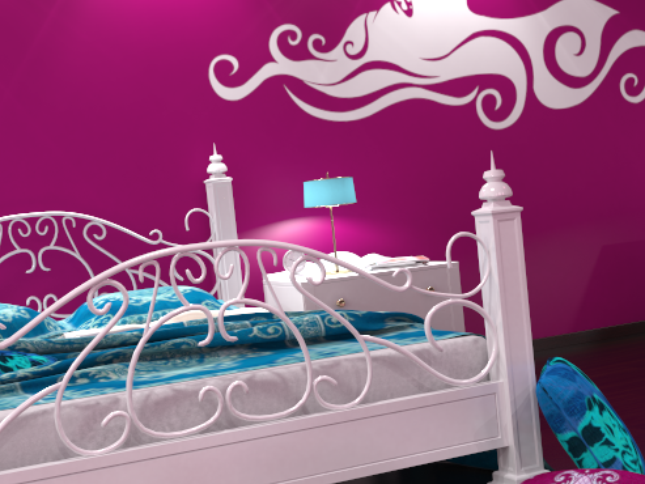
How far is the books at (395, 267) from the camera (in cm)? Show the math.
Opposite edges: (371, 269), (427, 263)
Real size ≈ 24.8 cm
Size in the image = √((427 − 371)² + (269 − 263)²) = 56 px
Focal length ≈ 1160 px
Distance from the camera = focal length × real size ÷ size in the image = 1160 × 24.8 ÷ 56 = 513.7 cm
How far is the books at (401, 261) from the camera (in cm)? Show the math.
Opposite edges: (373, 263), (428, 261)
Real size ≈ 24.2 cm
Size in the image = √((428 − 373)² + (263 − 261)²) = 55 px
Distance from the camera = focal length × real size ÷ size in the image = 1160 × 24.2 ÷ 55 = 510.4 cm
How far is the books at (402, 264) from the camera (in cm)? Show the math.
Opposite edges: (371, 268), (426, 261)
Real size ≈ 24.6 cm
Size in the image = √((426 − 371)² + (268 − 261)²) = 55 px
Distance from the camera = focal length × real size ÷ size in the image = 1160 × 24.6 ÷ 55 = 518.8 cm
